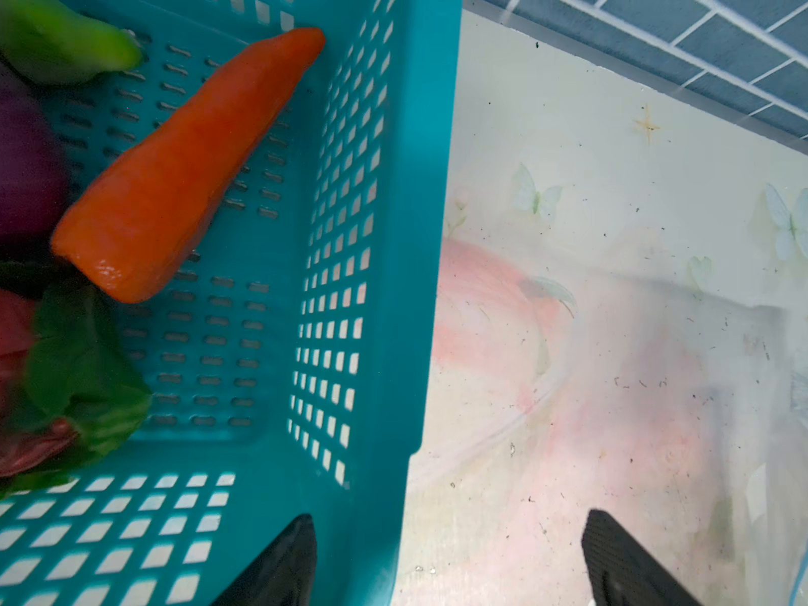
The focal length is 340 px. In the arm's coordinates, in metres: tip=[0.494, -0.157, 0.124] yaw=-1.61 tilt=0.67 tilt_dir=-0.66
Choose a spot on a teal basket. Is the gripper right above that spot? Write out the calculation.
Teal basket: pixel (392, 251)
Spot straight below the gripper: (364, 439)
Error right in the picture ≈ -0.013 m, ignoring height (the point only appears right of the landing spot because of the viewpoint)
Error up in the picture ≈ 0.074 m
Picture right, in the arm's axes = (cos(yaw), sin(yaw)) = (cos(-1.61), sin(-1.61)) = (-0.039, -0.999)
Picture up, in the arm's axes = (-sin(yaw), cos(yaw)) = (0.999, -0.039)
Move = error right × picture right + error up × picture up = -0.013 × (-0.039, -0.999) + 0.074 × (0.999, -0.039) = (0.074, 0.010) m
Goal = tip + move = (0.494, -0.157) + (0.074, 0.010) = (0.568, -0.147) m
Distance to move = √(0.074² + 0.010²) = 0.075 m
Lined up (within 0.02 m)? 0.075 ≥ 0.02, so no
